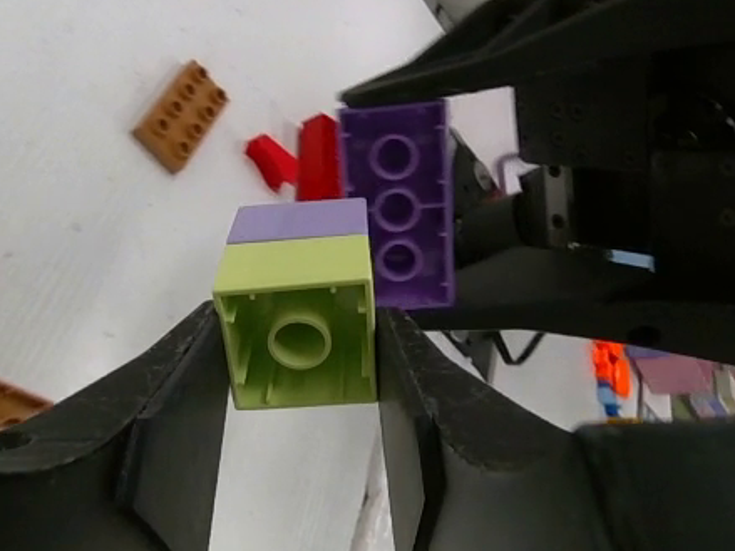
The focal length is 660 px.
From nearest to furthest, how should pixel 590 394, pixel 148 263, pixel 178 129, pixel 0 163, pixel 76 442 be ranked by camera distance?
pixel 76 442, pixel 0 163, pixel 148 263, pixel 178 129, pixel 590 394

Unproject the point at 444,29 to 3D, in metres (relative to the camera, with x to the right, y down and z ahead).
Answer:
(0.082, -0.265, 0.697)

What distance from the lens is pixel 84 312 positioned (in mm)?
284

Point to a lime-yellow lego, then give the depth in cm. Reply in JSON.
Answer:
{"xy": [295, 329], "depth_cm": 14.0}

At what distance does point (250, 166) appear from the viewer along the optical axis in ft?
1.279

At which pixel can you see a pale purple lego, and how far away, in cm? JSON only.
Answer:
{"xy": [298, 223], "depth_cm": 15.3}

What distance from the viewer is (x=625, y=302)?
0.197 m

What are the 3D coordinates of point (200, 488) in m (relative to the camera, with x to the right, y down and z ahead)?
(-0.030, 0.037, 0.115)

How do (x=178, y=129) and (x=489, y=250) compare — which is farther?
(x=489, y=250)

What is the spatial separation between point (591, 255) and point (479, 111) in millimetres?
475

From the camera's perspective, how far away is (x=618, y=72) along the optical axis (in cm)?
20.4

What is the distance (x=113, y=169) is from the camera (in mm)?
310

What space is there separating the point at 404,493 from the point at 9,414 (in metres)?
0.201

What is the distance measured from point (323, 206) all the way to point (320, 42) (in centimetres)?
35.5

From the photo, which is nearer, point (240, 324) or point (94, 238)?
point (240, 324)

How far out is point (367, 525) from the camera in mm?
406

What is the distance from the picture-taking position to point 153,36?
1.137 feet

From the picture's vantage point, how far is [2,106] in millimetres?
270

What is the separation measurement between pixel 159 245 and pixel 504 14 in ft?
0.651
